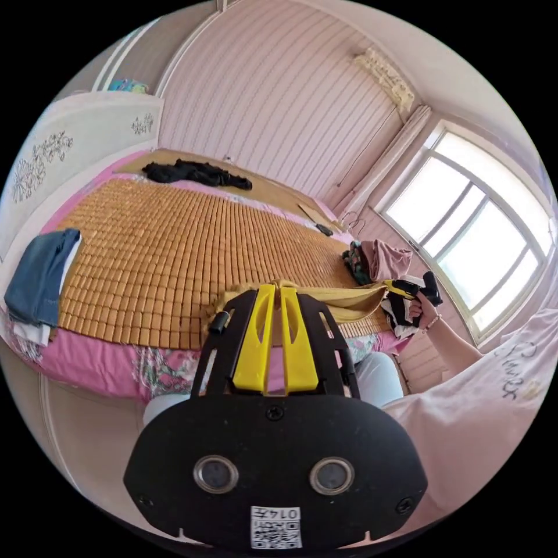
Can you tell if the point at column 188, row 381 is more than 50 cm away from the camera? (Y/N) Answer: N
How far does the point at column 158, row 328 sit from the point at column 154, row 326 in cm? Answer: 1.2 cm
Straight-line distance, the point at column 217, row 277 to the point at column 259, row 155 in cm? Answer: 201.2 cm
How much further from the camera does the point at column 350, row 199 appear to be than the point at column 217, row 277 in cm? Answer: 180.7 cm
